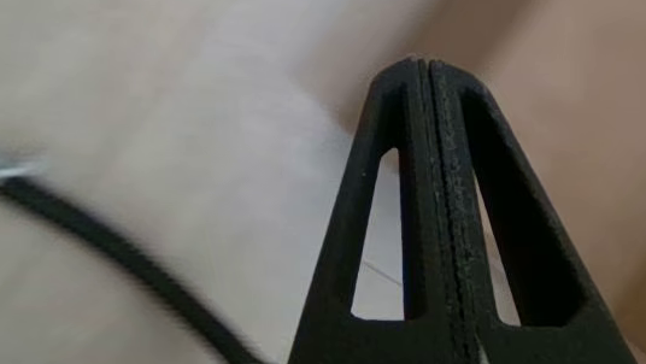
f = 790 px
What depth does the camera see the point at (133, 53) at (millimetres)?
Close to 493 millimetres.

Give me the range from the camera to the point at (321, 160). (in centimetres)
Approximately 55.7 centimetres.

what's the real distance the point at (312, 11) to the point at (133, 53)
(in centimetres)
Estimated: 12.0 centimetres.

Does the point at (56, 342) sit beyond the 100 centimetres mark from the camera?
No

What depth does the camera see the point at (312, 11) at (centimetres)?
Roughly 51.7 centimetres.

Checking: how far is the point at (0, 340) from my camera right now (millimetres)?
Somewhere near 534 millimetres.

